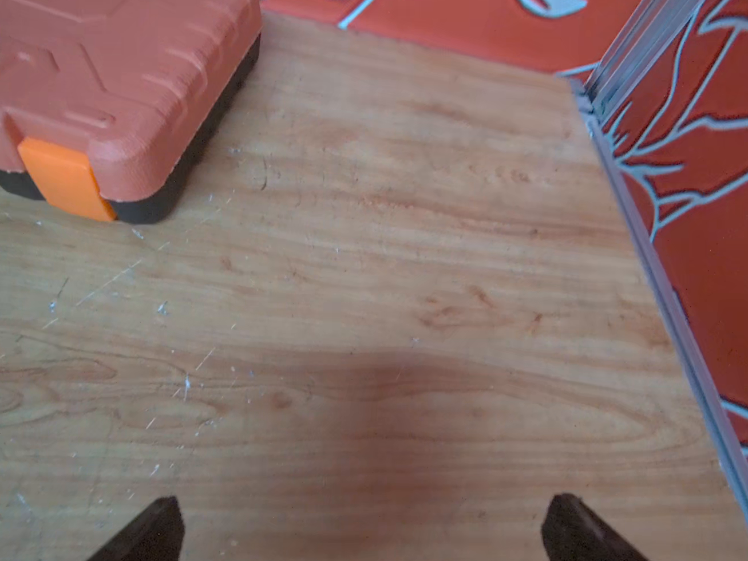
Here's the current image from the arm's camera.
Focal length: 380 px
Question: lateral delta fingertips to the shut orange toolbox located at (36,76)
Round it.
Answer: left: 7 in

Question: Is the shut orange toolbox located at (36,76) still farther away than 3.8 in along the line the tool tip is pointing? Answer yes or no.
Answer: yes

